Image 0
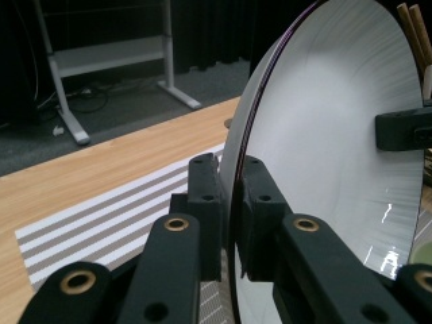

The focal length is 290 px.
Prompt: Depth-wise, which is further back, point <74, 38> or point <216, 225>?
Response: Point <74, 38>

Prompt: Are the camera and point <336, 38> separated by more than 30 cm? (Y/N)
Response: N

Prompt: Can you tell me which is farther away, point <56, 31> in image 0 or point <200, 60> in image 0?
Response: Point <200, 60> in image 0

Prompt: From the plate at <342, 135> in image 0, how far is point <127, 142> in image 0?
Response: 38.3 cm

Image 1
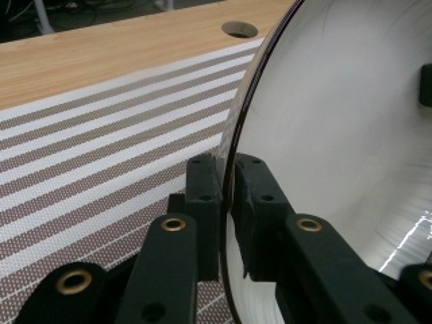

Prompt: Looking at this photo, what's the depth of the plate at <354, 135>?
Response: 16.8 cm

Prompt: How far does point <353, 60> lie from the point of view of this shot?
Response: 14.3 cm

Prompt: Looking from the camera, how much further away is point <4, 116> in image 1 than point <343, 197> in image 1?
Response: 6.2 cm

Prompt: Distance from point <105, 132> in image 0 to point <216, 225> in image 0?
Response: 169.4 cm

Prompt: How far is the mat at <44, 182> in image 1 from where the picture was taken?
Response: 20.1 cm

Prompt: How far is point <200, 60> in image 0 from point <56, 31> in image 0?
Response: 111.9 cm

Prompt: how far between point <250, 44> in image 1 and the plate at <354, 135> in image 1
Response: 24.6 cm

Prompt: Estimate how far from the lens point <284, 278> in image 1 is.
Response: 7.4 cm

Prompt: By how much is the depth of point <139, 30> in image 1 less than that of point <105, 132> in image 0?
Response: 128.0 cm

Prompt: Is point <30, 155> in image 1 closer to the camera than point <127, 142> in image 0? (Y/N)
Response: Y

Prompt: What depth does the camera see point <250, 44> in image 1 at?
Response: 37.1 cm

